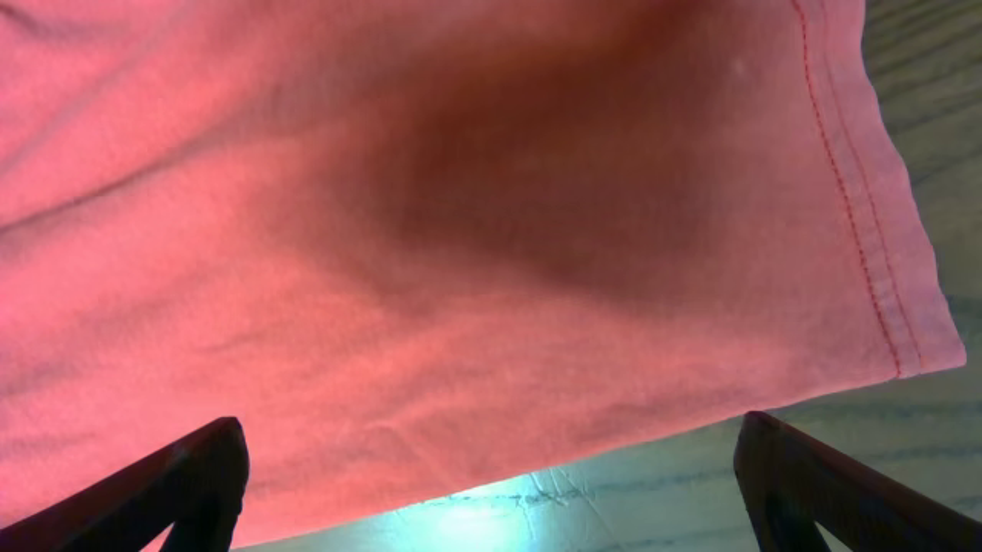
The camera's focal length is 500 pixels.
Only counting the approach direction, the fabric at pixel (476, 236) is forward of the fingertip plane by 3.0 in.
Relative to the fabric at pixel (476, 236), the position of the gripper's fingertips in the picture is lower.
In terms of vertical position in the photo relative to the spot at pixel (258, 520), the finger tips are further up.
